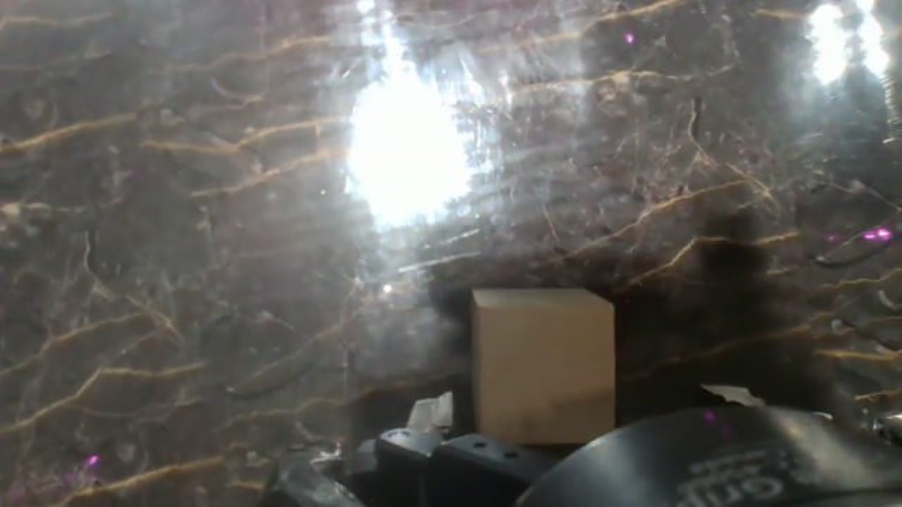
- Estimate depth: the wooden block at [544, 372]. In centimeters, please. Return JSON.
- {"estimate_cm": 22.5}
